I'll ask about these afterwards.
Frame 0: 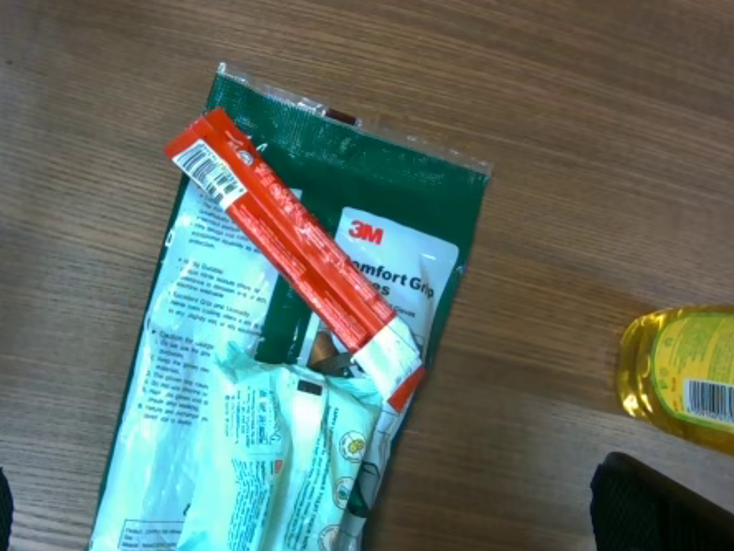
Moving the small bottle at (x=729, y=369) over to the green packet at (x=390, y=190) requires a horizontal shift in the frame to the left.
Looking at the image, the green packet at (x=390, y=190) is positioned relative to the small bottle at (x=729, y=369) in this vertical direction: up.
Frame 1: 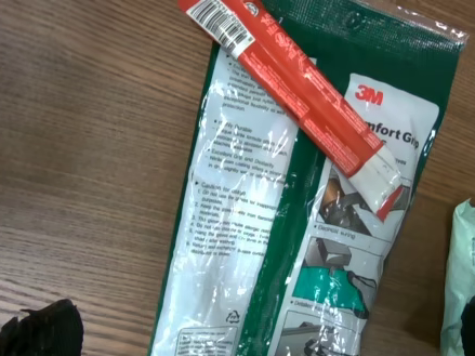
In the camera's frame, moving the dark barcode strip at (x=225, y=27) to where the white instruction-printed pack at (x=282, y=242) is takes 28 millimetres right, 108 millimetres down and 30 millimetres forward.
